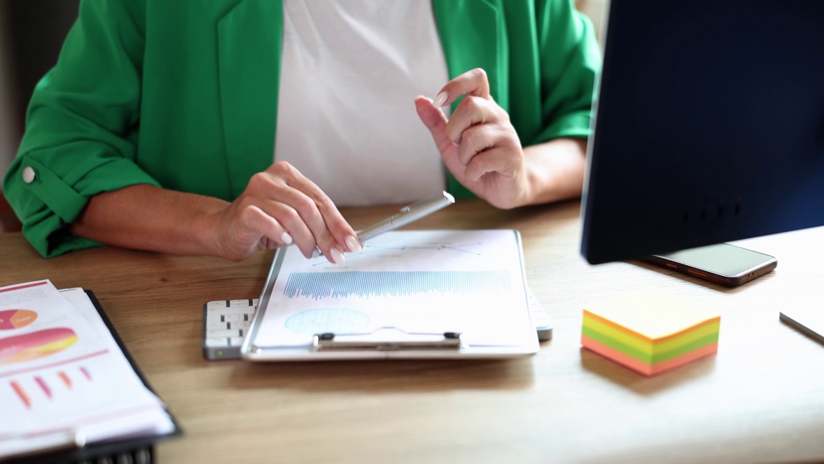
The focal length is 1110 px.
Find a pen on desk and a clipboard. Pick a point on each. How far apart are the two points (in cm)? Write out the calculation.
Pen on desk: pixel (400, 218), depth ~ 98.0 cm
Clipboard: pixel (399, 300), depth ~ 90.4 cm
Difference across the image ~ 6.8 cm
Depth difference = 98.0 - 90.4 = 7.6 cm
Straight-line distance = sqrt(difference across the image**2 + depth difference**2) = sqrt(6.8**2 + 7.6**2) = 10.2 cm
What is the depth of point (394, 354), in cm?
82.9
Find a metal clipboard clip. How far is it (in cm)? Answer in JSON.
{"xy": [387, 340], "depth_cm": 83.4}
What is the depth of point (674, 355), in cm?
82.9
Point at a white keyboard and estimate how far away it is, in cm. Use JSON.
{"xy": [226, 327], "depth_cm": 87.7}
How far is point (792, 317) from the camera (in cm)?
88.7
